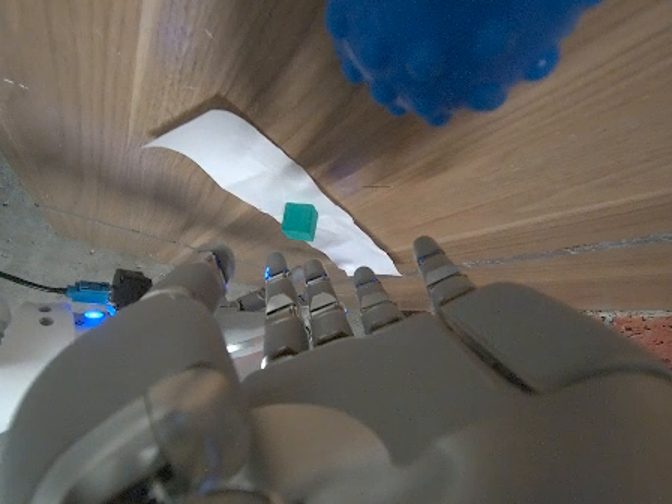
Query: How far does the ball at (462, 45) lie from the point of view of this shot?
Result: about 7.0 cm
Query: The surface at (149, 77) closer than the surface at (65, 239)? Write 1 for yes and 0 for no.
Result: 1
Query: Report the depth value at the surface at (0, 146).
Result: about 27.7 cm
Query: What depth does the camera see the surface at (53, 282) at?
Result: about 64.0 cm
Query: camera to the surface at (65, 173) distance pls
Result: about 32.0 cm
Query: How far into the scene is the surface at (642, 176), counting from the camera?
Result: about 21.4 cm
